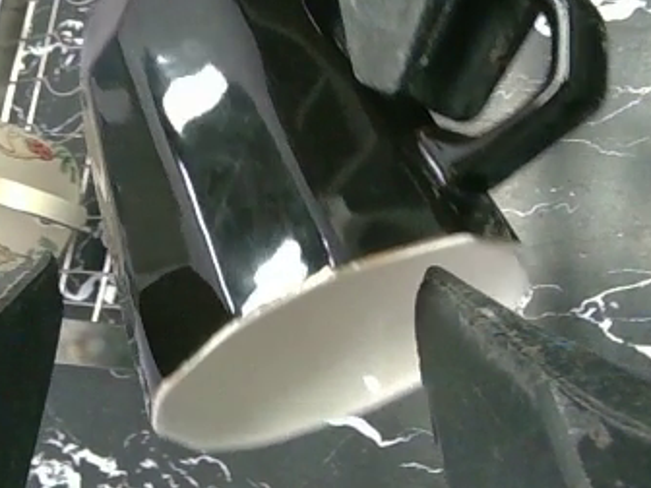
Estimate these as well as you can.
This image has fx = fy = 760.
The image puts the surface at (458, 359) at a depth of 12.3 cm.
The range from the camera to the surface at (613, 328) is 35.5 cm.
The 3D distance between the surface at (458, 359) and the surface at (394, 277) comes to 2.0 cm.
The camera is separated from the surface at (37, 157) by 47.9 cm.
